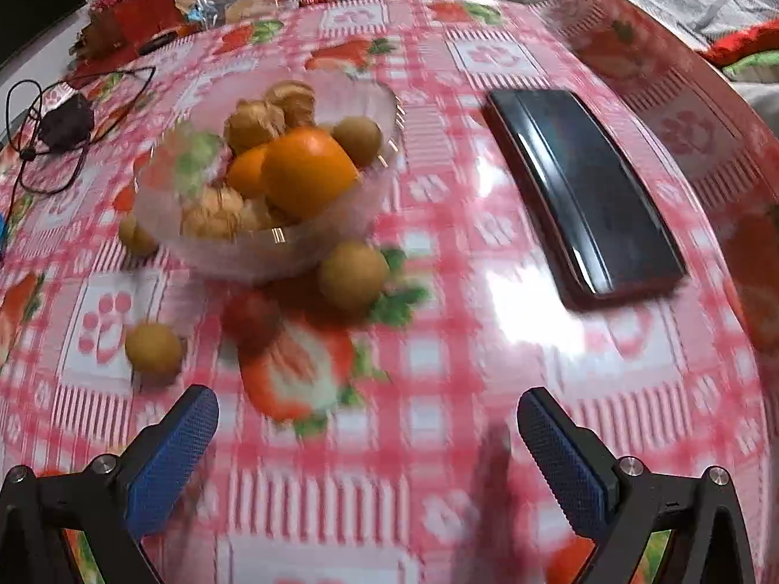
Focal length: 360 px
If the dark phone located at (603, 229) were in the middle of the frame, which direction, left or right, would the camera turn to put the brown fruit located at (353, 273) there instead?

left

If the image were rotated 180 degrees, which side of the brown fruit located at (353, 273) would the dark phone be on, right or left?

left

